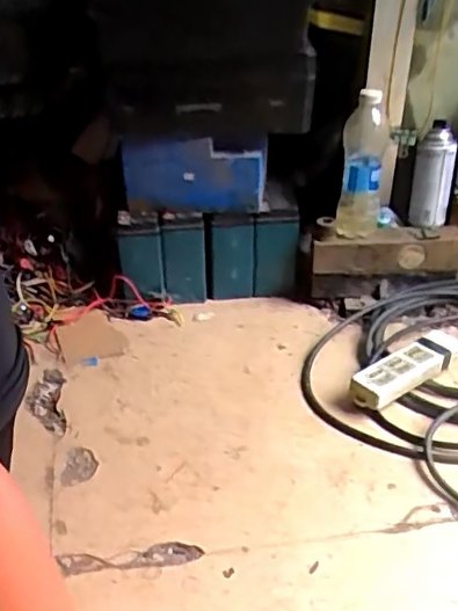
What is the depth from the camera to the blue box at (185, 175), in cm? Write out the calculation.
Opposite edges: (123, 174), (265, 174)
Actual span across the view ≈ 23.7 cm
Span in pixels = 265 − 123 = 142 px
Focal length ≈ 660 px
Depth = focal length × actual span / span in pixels = 660 × 23.7 / 142 = 110.2 cm
